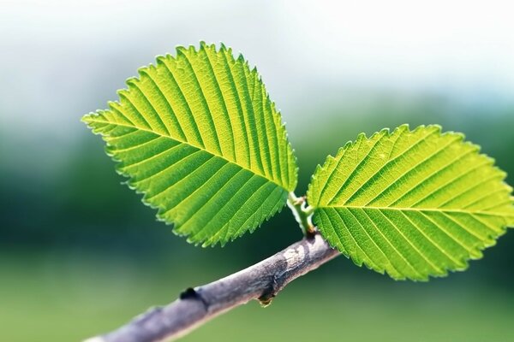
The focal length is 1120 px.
Q: To grasp the leaf blade at [200, 144], what opening width is needed?
(A) 0.03 m
(B) 0.02 m
(C) 0.04 m
A: (C)
Q: how long is the pair of leaves at [254, 169]
(A) 0.11 m
(B) 0.24 m
A: (A)
Q: Estimate the real-world distance between the leaf stem at [301, 213] and the leaf blade at [200, 144].
(A) 0.03 m
(B) 0.05 m
(C) 0.02 m
A: (A)
